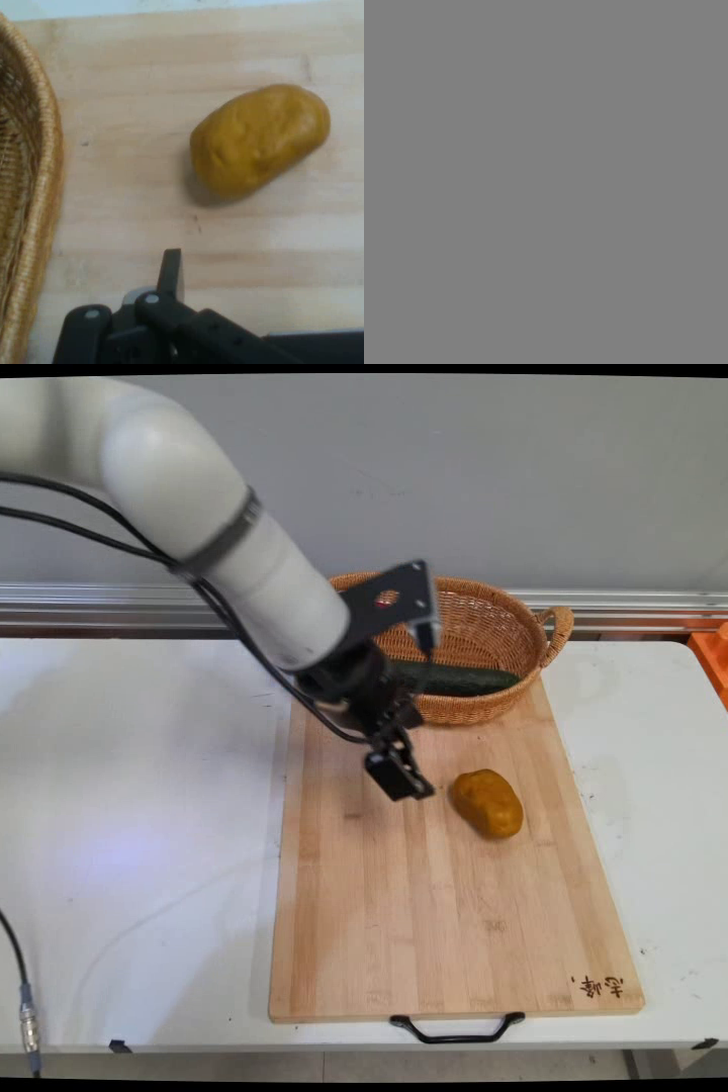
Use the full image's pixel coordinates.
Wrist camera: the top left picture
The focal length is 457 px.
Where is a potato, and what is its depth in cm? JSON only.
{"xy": [259, 138], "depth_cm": 27.0}
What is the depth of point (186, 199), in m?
0.32
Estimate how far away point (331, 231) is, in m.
0.30
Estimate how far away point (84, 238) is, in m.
0.31
